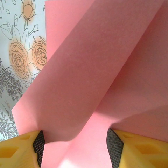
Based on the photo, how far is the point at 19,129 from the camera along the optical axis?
0.092 metres

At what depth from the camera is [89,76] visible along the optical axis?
2.78 inches

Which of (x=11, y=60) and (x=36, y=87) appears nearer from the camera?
(x=36, y=87)

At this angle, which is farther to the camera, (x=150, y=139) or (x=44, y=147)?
(x=44, y=147)

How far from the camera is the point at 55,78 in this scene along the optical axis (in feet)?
0.240

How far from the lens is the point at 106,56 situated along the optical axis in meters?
0.065

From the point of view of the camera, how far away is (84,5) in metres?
0.076

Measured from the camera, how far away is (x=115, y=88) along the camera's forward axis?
0.268ft

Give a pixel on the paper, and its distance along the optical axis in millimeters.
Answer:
[102,70], 69 millimeters

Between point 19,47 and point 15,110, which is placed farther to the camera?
point 19,47

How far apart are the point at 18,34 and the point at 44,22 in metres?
0.043

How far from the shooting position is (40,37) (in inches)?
4.25

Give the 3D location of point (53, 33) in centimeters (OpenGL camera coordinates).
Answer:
(-2.2, 3.6, -9.6)

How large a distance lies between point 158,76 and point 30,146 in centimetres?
7.0

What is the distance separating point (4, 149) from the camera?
0.216ft

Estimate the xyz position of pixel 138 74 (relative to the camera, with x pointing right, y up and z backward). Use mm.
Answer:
(28, 5, -71)

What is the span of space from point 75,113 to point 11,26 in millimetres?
109

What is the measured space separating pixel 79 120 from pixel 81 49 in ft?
0.151
